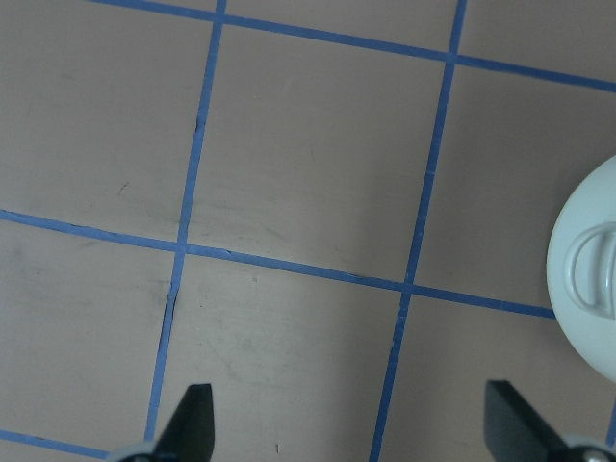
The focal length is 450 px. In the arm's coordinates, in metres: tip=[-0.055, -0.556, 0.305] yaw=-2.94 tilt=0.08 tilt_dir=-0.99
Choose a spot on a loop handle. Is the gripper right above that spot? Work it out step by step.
Loop handle: at (589, 274)
Spot straight below the gripper: (331, 277)
Gap right in the picture ≈ 0.198 m
Gap up in the picture ≈ 0.016 m
Picture right, in the arm's axes = (cos(yaw), sin(yaw)) = (cos(-2.94), sin(-2.94)) = (-0.980, -0.200)
Picture up, in the arm's axes = (-sin(yaw), cos(yaw)) = (0.200, -0.980)
Move = gap right * picture right + gap up * picture up = 0.198 * (-0.980, -0.200) + 0.016 * (0.200, -0.980) = (-0.191, -0.055) m
New position = tip + move = (-0.055, -0.556) + (-0.191, -0.055) = (-0.246, -0.611) m
Distance to move = sqrt((-0.191)^2 + (-0.055)^2) = 0.199 m
Lined up (within 0.02 m)? 0.199 >= 0.02, so no
